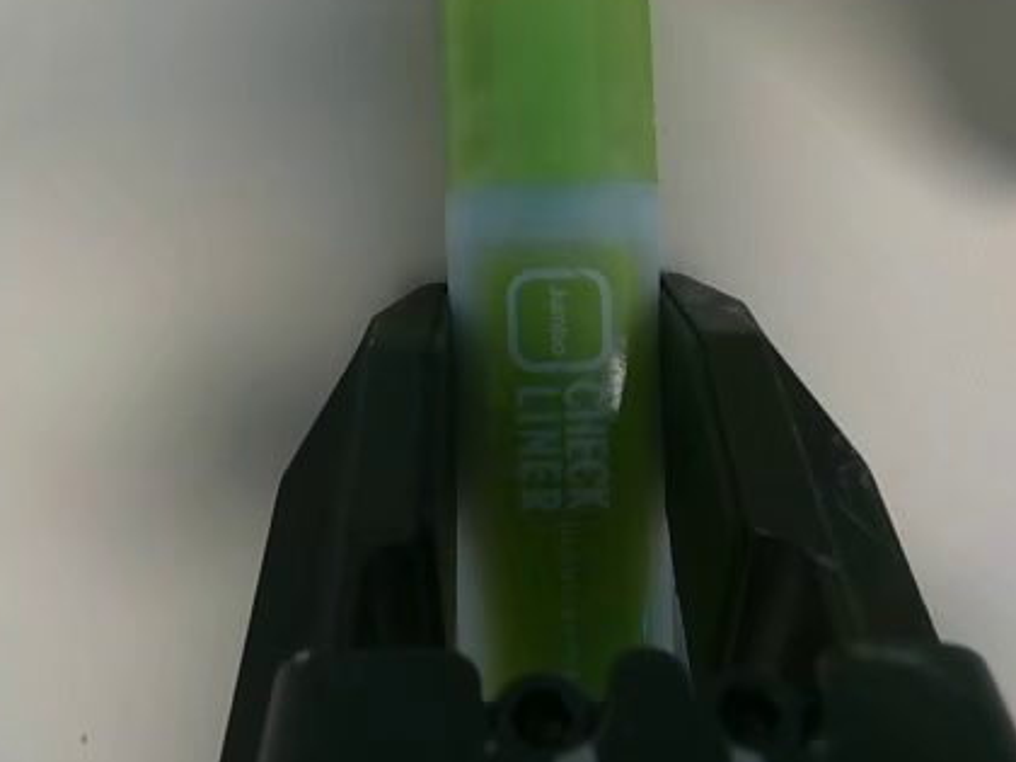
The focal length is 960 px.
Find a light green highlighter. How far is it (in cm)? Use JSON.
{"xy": [550, 105], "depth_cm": 10.2}
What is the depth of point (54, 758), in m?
0.118
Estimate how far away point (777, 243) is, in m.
0.115
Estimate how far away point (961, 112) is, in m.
0.113
